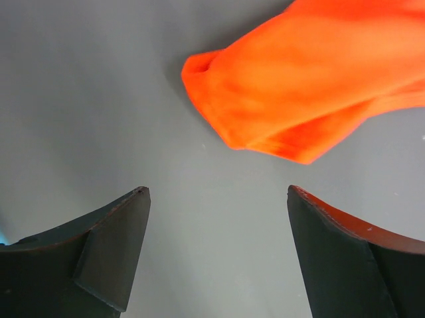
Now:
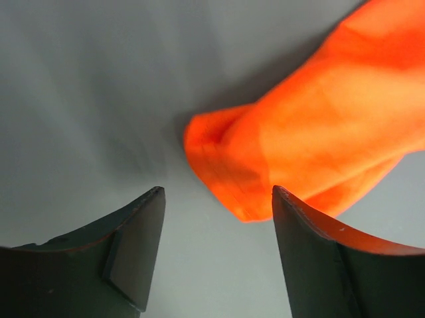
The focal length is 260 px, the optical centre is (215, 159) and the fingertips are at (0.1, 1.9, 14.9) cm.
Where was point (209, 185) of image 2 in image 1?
[206, 116]
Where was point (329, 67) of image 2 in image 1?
[293, 17]
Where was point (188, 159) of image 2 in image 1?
[188, 94]
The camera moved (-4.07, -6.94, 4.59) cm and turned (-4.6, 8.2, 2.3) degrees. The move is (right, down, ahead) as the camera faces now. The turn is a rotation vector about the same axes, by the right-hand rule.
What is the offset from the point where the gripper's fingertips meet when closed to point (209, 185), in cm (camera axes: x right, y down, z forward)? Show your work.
Match in image 1: (206, 116)
Lens distortion: small
Corrected for the turn = (206, 116) rotated by (4.6, -8.2, -2.3) degrees = (166, 94)
Disparity in y = 94 - 185 = -91 px
Pixels from centre = 94 - 159 = -65 px
Depth = (focal length * move down - pixels from centre * move ahead) / disparity = (260 * (-6.94) - (-65) * 4.59) / (-91) = (-1804.4 - (-298.35)) / (-91) = -1506.05 / (-91) = 16.6 cm
Right of the camera = (x - centre x) * depth / focal length = (209 - 215) * 16.6 / 260 = -0.4 cm
Down from the camera = (y - centre y) * depth / focal length = (185 - 159) * 16.6 / 260 = 1.7 cm
Offset = (right, down, depth) - fingertips = (-0.4, 1.7, 16.6) - (0.1, 1.9, 14.9) = (-0.5, -0.2, 1.7) cm
Between the fingers? maybe
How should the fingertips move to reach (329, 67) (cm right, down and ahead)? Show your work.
Match in image 1: (293, 17)
Lens distortion: small
Corrected for the turn = (293, 17) rotated by (4.6, -8.2, -2.3) degrees = (250, -9)
Disparity in x = 250 - 329 = -79 px
Pixels from centre = 250 - 215 = 35 px
Depth = (focal length * move right - pixels from centre * move ahead) / disparity = (260 * (-4.07) - 35 * 4.59) / (-79) = (-1058.2 - 160.65) / (-79) = -1218.85 / (-79) = 15.4 cm
Right of the camera = (x - centre x) * depth / focal length = (329 - 215) * 15.4 / 260 = 6.8 cm
Down from the camera = (y - centre y) * depth / focal length = (67 - 159) * 15.4 / 260 = -5.4 cm
Offset = (right, down, depth) - fingertips = (6.8, -5.4, 15.4) - (0.1, 1.9, 14.9) = (6.7, -7.3, 0.5) cm
Between the fingers? no
